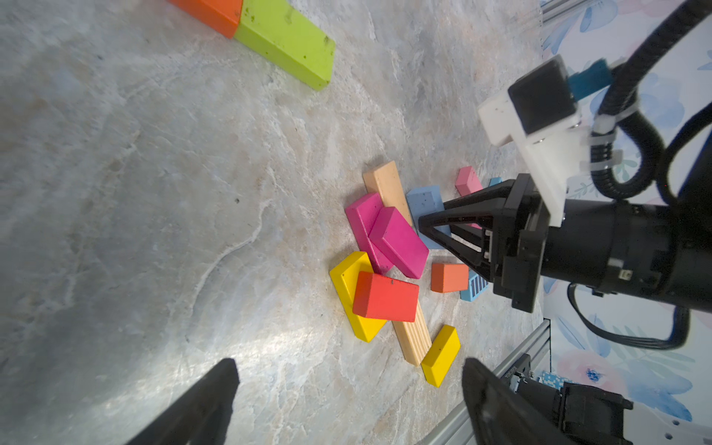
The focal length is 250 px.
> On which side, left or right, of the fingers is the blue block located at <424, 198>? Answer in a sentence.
To grasp the blue block located at <424, 198>, the jaws have to slide right.
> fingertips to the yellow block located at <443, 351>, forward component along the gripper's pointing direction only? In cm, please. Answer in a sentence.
For the fingertips to be even with the yellow block located at <443, 351>, the arm must advance 12.1 cm.
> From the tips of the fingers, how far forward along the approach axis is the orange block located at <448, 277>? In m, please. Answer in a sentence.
Counting only the direction the gripper points, the orange block located at <448, 277> is ahead of the jaw tips by 0.159 m.
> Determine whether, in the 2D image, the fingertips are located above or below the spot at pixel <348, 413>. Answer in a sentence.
In the 2D image, the fingertips are above the spot at pixel <348, 413>.
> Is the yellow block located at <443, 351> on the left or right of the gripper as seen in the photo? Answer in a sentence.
In this image, the yellow block located at <443, 351> sits on the gripper's right.
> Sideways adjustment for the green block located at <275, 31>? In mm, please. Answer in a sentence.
The lateral move that lines the hand up with the green block located at <275, 31> is 44 mm left.
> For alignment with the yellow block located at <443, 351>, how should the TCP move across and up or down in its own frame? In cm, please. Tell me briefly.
Go 10.1 cm right and 14.6 cm down.
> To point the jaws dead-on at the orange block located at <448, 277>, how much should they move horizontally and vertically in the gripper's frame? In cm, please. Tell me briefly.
The gripper should go 10.8 cm right and 8.3 cm down.
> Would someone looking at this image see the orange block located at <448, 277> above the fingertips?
Yes.
